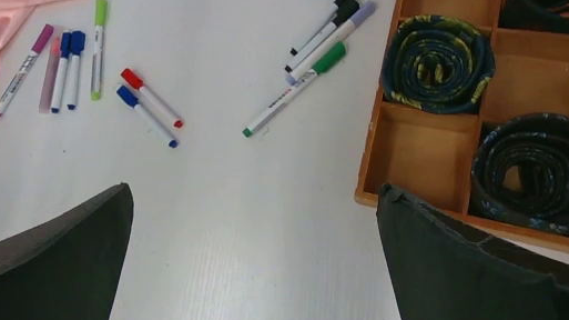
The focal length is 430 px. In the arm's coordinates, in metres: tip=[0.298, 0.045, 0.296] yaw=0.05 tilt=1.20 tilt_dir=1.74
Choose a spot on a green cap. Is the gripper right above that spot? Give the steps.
Green cap: at (338, 50)
Going straight down, the gripper lands at: (338, 241)
Offset right in the image ≈ 0.012 m
Offset up in the image ≈ 0.194 m
Image right, in the arm's axes = (cos(yaw), sin(yaw)) = (cos(0.05), sin(0.05)) = (0.999, 0.050)
Image up, in the arm's axes = (-sin(yaw), cos(yaw)) = (-0.050, 0.999)
Move = offset right × image right + offset up × image up = 0.012 × (0.999, 0.050) + 0.194 × (-0.050, 0.999) = (0.002, 0.194) m
Goal = tip + move = (0.298, 0.045) + (0.002, 0.194) = (0.300, 0.239) m
Length of the move = √(0.002² + 0.194²) = 0.194 m
Lined up (within 0.02 m)? 0.194 ≥ 0.02, so no
